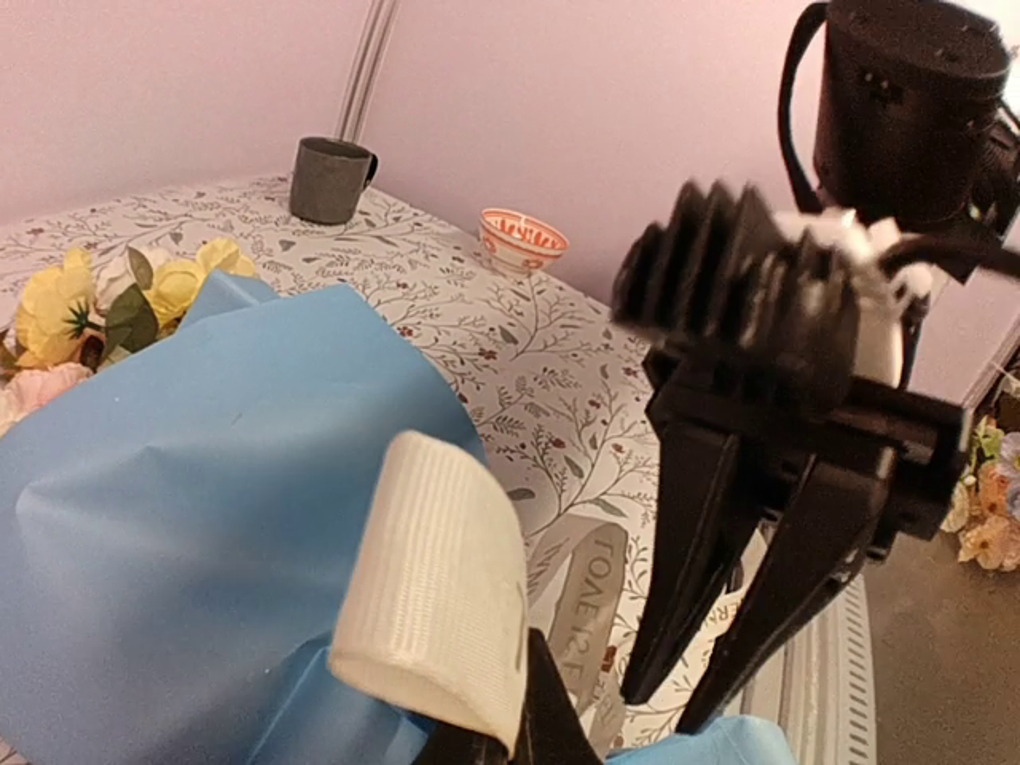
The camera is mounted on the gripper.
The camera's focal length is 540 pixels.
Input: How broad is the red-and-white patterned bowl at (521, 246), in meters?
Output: 0.099 m
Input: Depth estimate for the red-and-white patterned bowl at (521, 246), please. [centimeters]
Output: 62.6 cm
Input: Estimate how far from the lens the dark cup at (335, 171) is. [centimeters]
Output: 56.5 cm
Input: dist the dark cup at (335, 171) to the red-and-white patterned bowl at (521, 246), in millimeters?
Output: 233 mm
